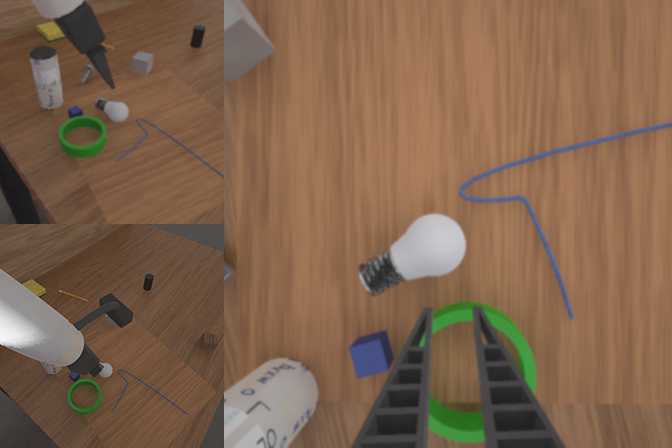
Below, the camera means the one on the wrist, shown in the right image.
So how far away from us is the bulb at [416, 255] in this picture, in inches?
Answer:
8.9in
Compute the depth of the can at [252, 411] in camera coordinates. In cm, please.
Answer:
19.9cm
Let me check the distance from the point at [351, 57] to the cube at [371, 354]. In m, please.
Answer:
0.218m
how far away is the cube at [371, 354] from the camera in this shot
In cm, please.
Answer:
24.4cm
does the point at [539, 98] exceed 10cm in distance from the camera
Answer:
Yep
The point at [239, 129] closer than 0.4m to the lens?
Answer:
Yep
